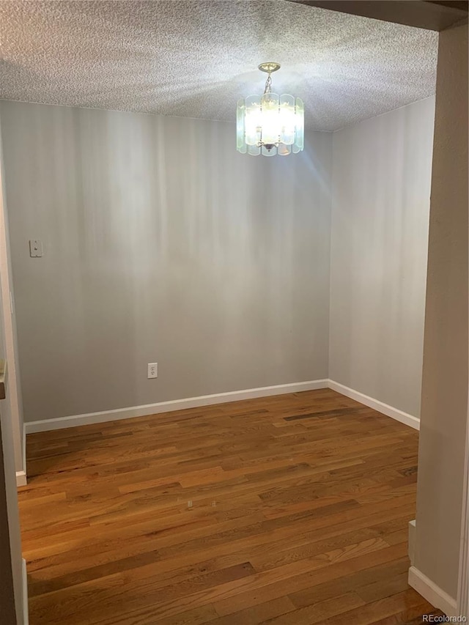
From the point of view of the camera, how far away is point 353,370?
395 cm

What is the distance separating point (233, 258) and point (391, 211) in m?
1.22

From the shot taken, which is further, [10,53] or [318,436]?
[318,436]

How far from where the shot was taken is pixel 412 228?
328 centimetres

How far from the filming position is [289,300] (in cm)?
400

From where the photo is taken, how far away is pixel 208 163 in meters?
3.58

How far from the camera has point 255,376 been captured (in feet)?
13.0

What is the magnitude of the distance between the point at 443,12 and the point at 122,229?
2.46 m

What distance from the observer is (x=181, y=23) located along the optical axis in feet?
6.32

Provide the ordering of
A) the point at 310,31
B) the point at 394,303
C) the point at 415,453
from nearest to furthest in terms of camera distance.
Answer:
the point at 310,31
the point at 415,453
the point at 394,303

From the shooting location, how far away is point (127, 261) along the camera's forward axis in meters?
3.44

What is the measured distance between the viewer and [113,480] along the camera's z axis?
2646 mm

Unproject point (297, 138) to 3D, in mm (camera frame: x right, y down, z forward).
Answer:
(350, -963, 2631)

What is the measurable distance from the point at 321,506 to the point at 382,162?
244 centimetres

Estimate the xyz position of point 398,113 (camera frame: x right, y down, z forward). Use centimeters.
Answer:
(113, -138, 329)

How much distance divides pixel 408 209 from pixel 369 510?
2.01 metres

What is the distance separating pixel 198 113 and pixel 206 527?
8.73 ft

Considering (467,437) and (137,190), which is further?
(137,190)

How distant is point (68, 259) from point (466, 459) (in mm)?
2721

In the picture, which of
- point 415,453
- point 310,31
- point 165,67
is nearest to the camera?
point 310,31

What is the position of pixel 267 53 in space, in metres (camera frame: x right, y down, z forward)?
(0.15, -1.22, 2.24)

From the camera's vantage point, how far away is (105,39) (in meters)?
2.09

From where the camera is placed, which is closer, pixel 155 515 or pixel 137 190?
pixel 155 515
